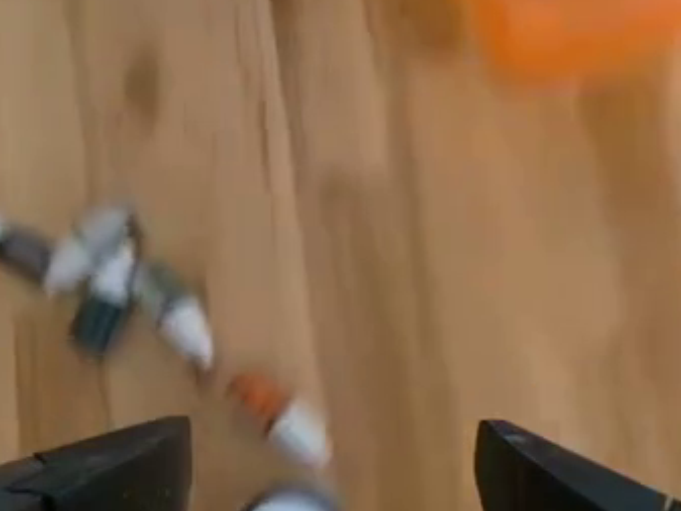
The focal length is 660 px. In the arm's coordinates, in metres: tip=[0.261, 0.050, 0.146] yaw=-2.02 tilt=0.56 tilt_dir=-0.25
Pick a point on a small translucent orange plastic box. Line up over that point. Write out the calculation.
Small translucent orange plastic box: at (566, 21)
Going straight down, the gripper lands at: (358, 451)
Error right in the picture: about 0.091 m
Error up in the picture: about 0.178 m
Picture right, in the arm's axes = (cos(yaw), sin(yaw)) = (cos(-2.02), sin(-2.02)) = (-0.434, -0.901)
Picture up, in the arm's axes = (-sin(yaw), cos(yaw)) = (0.901, -0.434)
Move = error right * picture right + error up * picture up = 0.091 * (-0.434, -0.901) + 0.178 * (0.901, -0.434) = (0.121, -0.159) m
New position = tip + move = (0.261, 0.050) + (0.121, -0.159) = (0.382, -0.109) m
Length of the move = sqrt(0.121^2 + (-0.159)^2) = 0.200 m
Lined up before the move (within 0.02 m)? 0.200 >= 0.02, so no
